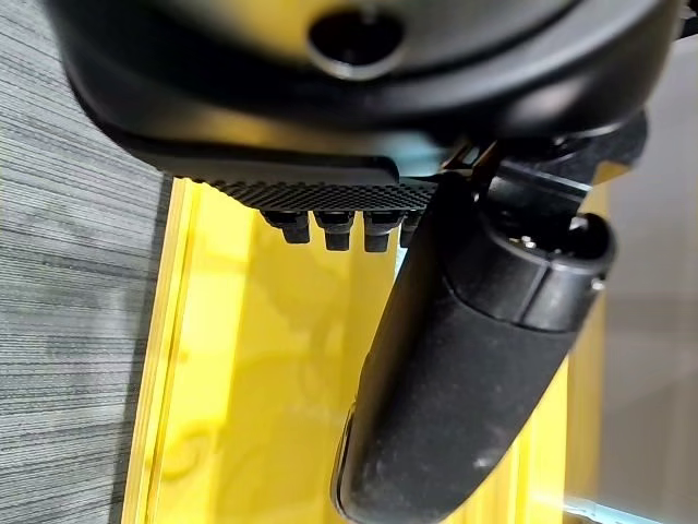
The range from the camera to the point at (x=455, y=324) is 6.2 cm.
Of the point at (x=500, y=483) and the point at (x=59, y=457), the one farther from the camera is the point at (x=59, y=457).
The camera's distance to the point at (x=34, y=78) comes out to 41.7 cm.
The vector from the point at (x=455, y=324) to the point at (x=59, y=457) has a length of 59.7 cm.
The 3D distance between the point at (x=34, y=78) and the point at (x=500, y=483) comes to 65.8 cm.
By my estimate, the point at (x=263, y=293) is 46.0 cm from the camera.
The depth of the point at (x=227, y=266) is 43.2 cm.
